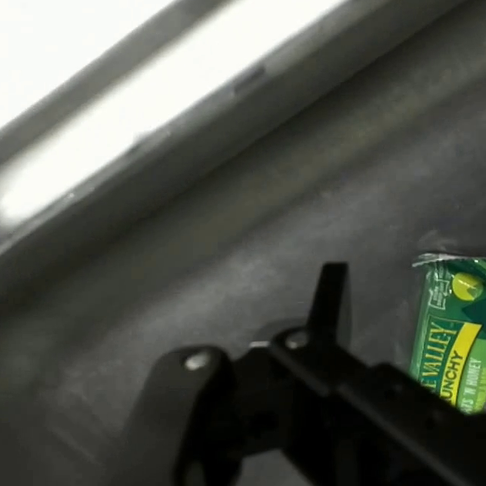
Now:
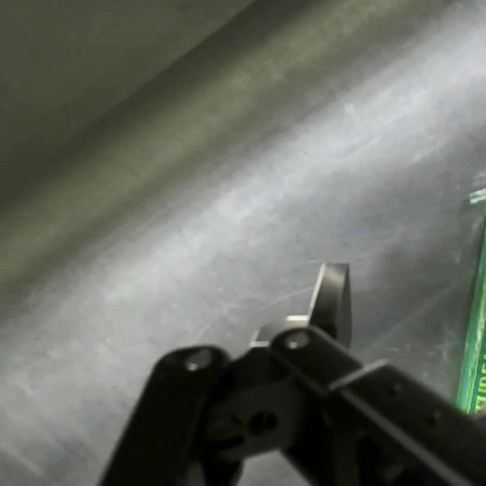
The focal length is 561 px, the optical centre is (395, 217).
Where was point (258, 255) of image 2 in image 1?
[259, 298]
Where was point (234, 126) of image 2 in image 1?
[242, 207]
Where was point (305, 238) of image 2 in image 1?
[293, 285]
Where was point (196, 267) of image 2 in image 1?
[212, 306]
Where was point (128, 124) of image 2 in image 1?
[166, 209]
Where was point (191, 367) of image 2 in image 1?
on the gripper
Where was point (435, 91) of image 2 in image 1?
[388, 184]
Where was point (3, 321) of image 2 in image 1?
[65, 345]
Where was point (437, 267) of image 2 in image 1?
[390, 307]
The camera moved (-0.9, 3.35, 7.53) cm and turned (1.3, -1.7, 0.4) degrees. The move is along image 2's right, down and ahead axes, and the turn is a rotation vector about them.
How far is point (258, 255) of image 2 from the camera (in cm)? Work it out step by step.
Same point in image 1: (259, 298)
Lens distortion: small
With the camera's turn undone = (259, 298) rotated by (-1.3, 1.7, -0.4) degrees = (277, 311)
Shift in y = 311 - 255 = 56 px
Pixels from centre = 311 - 217 = 94 px
Depth = (focal length * move down - pixels from centre * move ahead) / shift = (561 * 3.35 - 94 * 7.53) / 56 = (1879.35 - 707.82) / 56 = 1171.53 / 56 = 20.9 cm
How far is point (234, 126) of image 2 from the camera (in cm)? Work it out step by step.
Same point in image 1: (242, 207)
Lens distortion: small
With the camera's turn undone = (242, 207) rotated by (-1.3, 1.7, -0.4) degrees = (260, 221)
Shift in y = 221 - 126 = 95 px
Pixels from centre = 221 - 217 = 4 px
Depth = (focal length * move down - pixels from centre * move ahead) / shift = (561 * 3.35 - 4 * 7.53) / 95 = (1879.35 - 30.12) / 95 = 1849.23 / 95 = 19.5 cm
